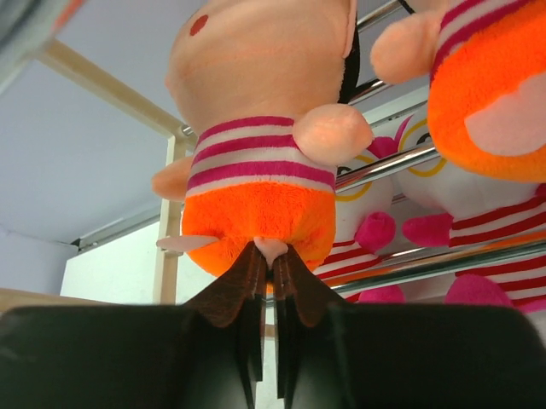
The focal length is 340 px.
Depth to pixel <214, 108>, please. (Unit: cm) 15.4
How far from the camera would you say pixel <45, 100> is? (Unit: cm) 38.9
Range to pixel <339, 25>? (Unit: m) 0.147
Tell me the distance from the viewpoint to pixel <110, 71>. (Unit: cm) 35.8
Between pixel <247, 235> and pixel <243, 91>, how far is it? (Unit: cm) 6.4
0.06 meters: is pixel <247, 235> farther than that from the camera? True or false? true
